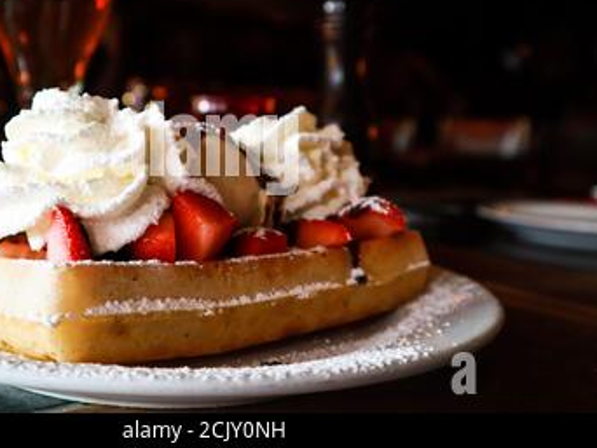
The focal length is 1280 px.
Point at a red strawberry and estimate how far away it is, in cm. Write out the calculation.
Pixel: (199, 225)
Endpoints: (187, 190), (212, 257)
Size in the image = sqrt((212 - 187)**2 + (257 - 190)**2) = 72 px
Actual size ~ 2.3 cm
Distance from the camera = focal length * actual size / size in the image = 1280 * 2.3 / 72 = 40.9 cm
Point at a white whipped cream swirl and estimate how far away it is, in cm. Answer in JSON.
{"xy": [79, 171], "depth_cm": 43.1}
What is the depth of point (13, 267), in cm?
40.9
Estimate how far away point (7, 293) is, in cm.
40.5
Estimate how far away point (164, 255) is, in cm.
42.1
